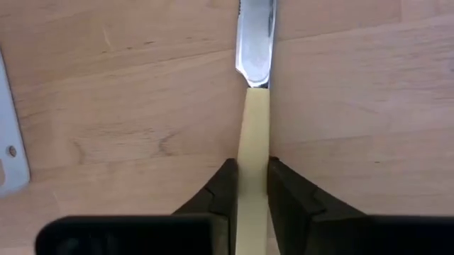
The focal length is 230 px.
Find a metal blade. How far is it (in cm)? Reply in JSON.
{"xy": [257, 10], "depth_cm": 9.2}
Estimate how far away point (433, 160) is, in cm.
9.4
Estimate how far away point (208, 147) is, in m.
0.103
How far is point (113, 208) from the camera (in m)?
0.117
